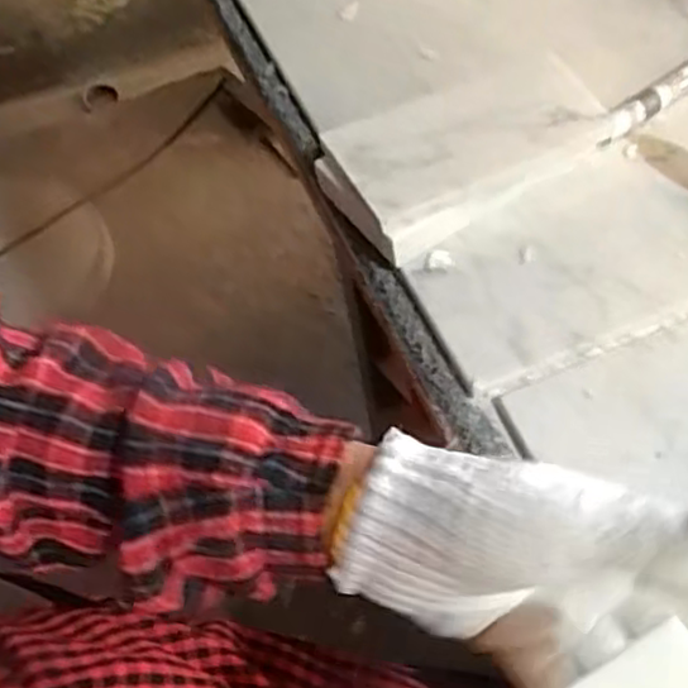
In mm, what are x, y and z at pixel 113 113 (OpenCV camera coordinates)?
(-485, -475, 2131)

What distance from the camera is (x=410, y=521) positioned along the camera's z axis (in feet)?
0.88

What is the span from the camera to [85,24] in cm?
224.5

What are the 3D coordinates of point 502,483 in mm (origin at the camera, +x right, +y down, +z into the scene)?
(51, 45, 261)

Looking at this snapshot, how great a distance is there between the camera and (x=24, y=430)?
0.30 meters

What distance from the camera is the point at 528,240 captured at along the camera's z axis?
0.49m

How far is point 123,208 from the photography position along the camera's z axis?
1877 mm

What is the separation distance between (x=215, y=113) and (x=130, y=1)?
1.667 feet

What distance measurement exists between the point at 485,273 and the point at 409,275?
0.04 metres

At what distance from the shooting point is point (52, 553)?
32.2cm

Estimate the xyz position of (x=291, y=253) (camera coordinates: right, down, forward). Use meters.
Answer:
(-0.082, -0.146, 1.631)

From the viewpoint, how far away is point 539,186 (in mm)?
494

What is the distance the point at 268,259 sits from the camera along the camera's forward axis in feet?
5.48

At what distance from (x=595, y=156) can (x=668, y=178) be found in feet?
0.15

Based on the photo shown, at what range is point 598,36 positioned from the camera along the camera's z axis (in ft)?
1.96

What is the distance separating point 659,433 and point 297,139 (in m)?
0.30
